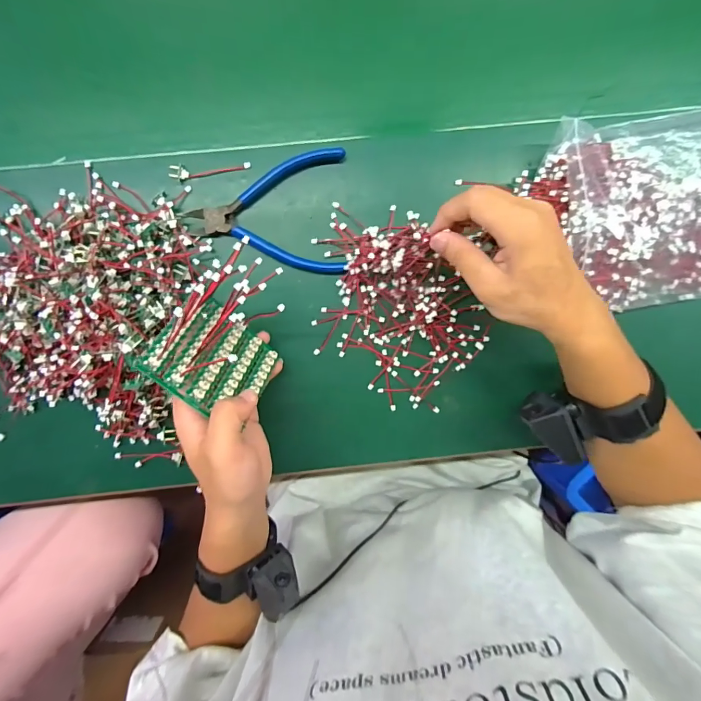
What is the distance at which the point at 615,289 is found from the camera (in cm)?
35.0

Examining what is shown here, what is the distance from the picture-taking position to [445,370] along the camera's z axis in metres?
0.370

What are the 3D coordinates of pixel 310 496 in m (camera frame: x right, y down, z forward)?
(-0.052, 0.192, 0.525)

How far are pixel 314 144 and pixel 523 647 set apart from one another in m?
0.407

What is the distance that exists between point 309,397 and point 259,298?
10.0 cm

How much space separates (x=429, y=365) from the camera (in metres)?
0.369

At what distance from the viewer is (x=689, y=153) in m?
0.359

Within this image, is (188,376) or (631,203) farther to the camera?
(631,203)

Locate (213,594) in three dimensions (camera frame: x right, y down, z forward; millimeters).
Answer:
(-110, 196, 320)

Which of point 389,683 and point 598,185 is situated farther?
point 598,185

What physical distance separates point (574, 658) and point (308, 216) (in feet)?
1.193

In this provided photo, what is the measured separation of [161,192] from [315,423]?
241 mm

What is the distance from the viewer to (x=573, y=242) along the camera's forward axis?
332 millimetres

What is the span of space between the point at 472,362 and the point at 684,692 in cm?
24.2

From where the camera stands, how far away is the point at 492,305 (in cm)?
28.0

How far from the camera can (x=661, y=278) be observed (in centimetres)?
36.4

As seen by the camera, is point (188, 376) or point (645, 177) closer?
point (188, 376)

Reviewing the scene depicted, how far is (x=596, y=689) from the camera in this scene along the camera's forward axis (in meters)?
0.215

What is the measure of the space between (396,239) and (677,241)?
0.254m

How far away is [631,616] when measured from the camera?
258 millimetres

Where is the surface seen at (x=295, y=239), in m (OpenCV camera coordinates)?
(-0.049, -0.099, 0.355)
